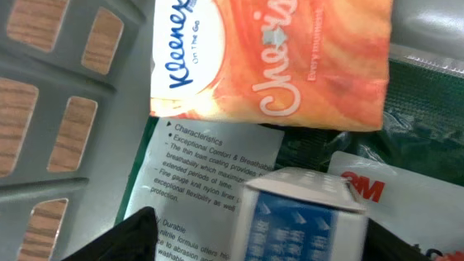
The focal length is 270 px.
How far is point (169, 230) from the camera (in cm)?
10.1
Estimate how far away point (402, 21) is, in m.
0.10
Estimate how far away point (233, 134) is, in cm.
10.4
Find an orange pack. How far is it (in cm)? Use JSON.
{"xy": [271, 45], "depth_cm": 7.9}
